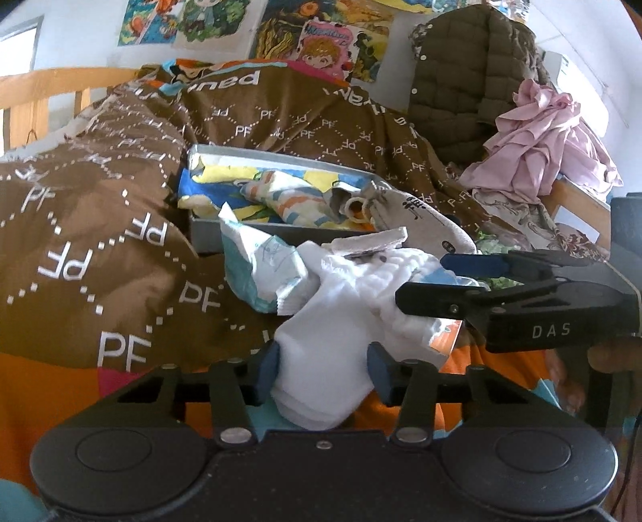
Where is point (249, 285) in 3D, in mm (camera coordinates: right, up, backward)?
(-48, -5, -186)

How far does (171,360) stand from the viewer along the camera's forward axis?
14.9cm

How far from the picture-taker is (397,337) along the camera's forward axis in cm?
16.7

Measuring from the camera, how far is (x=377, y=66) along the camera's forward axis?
103.1 cm

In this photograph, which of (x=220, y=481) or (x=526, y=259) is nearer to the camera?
(x=220, y=481)

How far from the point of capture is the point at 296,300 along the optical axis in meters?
0.168

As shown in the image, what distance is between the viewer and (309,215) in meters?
0.331

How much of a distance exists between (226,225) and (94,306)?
0.099 m

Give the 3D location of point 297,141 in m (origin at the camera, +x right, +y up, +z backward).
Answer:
(-0.058, 0.281, -0.579)

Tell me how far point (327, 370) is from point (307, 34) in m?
1.243

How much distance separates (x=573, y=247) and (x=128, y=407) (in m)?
0.653

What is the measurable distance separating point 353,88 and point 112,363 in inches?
34.60

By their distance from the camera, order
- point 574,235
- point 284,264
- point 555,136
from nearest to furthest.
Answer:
point 284,264
point 574,235
point 555,136

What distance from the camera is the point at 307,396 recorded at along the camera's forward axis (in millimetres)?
129

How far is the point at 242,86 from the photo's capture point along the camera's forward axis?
1.962ft

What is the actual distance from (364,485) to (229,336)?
15.3 cm

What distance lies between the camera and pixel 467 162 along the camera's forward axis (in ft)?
2.661

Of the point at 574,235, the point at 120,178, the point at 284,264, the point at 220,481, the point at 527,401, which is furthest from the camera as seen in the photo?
the point at 574,235

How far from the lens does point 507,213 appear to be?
0.576 meters

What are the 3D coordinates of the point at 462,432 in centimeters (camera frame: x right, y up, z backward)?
(3.1, -3.5, -5.6)

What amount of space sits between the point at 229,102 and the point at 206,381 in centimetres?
64.9

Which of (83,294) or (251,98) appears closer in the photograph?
(83,294)

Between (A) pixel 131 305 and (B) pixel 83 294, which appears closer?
(B) pixel 83 294
